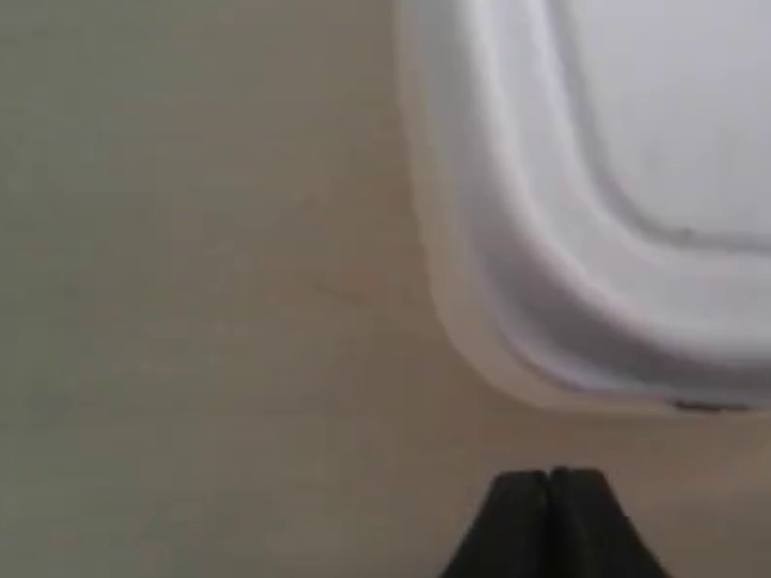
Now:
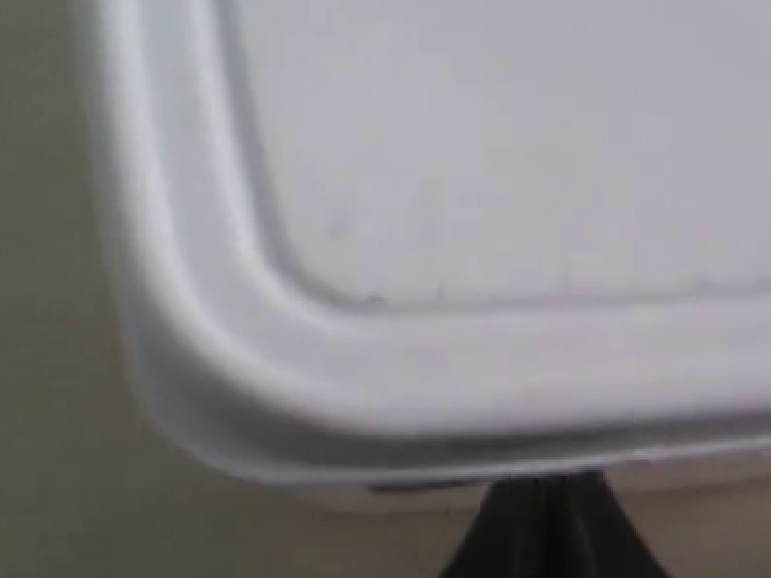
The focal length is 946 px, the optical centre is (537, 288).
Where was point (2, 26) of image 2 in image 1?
out of view
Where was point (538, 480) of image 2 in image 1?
on the gripper
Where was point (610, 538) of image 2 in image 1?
on the gripper
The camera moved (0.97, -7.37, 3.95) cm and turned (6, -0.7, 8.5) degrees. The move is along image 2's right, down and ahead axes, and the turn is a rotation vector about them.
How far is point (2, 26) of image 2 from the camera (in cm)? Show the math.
In image 1: out of view, so can't triangulate
Estimated depth ≈ 17.0 cm
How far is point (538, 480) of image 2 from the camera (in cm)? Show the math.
In image 1: it moves with the camera, so can't triangulate
Estimated depth ≈ 11.1 cm
